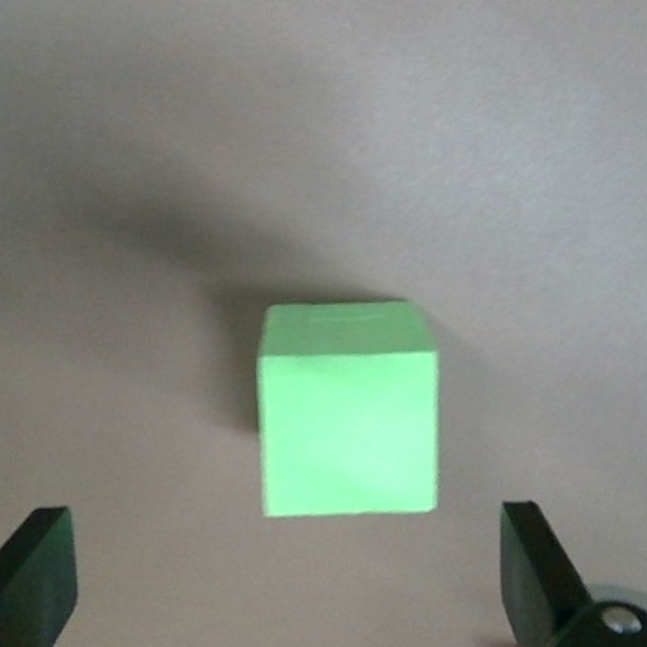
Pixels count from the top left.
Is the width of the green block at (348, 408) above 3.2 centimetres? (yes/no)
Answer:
yes
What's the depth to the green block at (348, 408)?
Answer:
Close to 25.0 centimetres.
